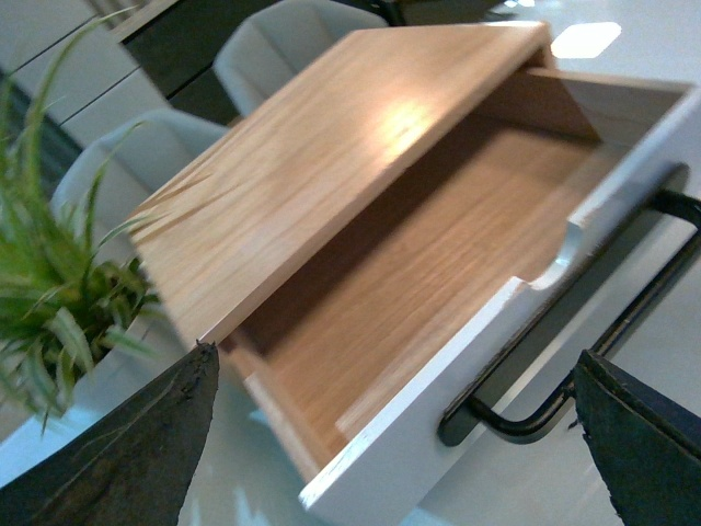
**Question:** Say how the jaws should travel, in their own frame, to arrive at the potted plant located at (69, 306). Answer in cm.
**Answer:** Shift 28.9 cm left, 18.0 cm down and 28.0 cm forward.

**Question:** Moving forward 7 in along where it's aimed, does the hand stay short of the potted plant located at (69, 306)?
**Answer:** Yes

